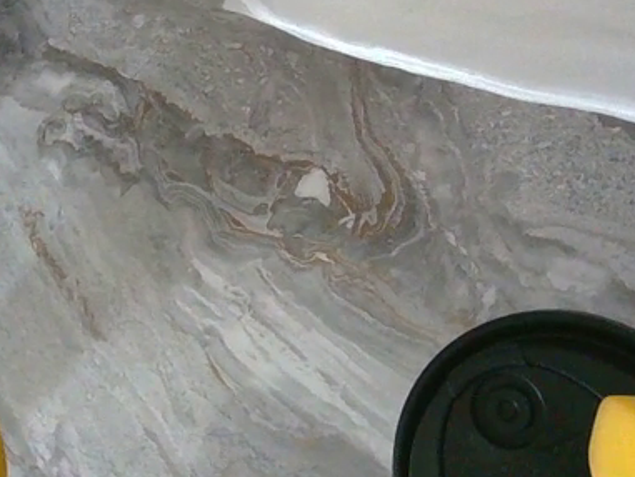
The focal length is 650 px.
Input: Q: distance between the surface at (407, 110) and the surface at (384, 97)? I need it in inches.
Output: About 0.6 inches.
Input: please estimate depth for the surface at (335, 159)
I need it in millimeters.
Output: About 338 millimeters.
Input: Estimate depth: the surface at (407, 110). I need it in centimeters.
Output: About 32.3 centimeters.
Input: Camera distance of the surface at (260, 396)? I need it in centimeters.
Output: About 34.2 centimeters.
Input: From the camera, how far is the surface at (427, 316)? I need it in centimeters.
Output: About 30.7 centimeters.
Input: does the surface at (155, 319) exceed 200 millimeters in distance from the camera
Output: Yep.
